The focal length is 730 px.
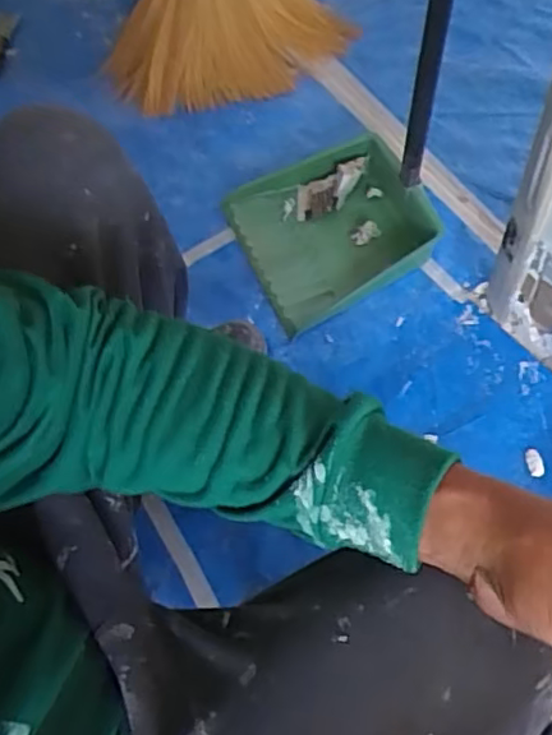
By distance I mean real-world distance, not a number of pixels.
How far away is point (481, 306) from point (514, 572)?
32.17 inches

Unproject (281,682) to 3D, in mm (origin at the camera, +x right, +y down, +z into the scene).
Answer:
(3, 168, 385)

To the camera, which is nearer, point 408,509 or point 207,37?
point 408,509

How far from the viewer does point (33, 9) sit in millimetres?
1545

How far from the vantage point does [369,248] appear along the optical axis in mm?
1124

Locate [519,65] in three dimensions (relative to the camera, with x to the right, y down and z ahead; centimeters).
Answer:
(43.6, -54.1, 129.8)

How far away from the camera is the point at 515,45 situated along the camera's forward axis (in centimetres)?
136.3

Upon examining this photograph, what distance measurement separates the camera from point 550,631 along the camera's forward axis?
0.934ft

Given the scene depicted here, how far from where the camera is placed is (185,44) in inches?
51.90

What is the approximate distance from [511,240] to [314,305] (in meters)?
0.302

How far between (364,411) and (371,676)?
0.439 feet

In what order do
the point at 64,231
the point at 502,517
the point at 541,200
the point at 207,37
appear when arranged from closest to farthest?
the point at 502,517 → the point at 64,231 → the point at 541,200 → the point at 207,37

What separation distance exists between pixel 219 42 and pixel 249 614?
3.767 ft

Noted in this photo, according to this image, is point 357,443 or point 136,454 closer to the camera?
point 357,443

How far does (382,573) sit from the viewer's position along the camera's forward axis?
37.7 cm

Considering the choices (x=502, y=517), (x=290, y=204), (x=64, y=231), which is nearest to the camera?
(x=502, y=517)

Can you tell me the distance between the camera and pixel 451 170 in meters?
1.217

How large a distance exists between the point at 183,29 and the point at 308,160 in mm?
364

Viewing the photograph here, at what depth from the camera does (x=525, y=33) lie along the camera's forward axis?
53.75 inches

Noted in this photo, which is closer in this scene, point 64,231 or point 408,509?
point 408,509

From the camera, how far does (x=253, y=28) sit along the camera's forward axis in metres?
1.342

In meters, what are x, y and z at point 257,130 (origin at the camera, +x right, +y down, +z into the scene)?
(-0.032, -0.411, 1.270)

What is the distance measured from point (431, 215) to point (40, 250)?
692mm
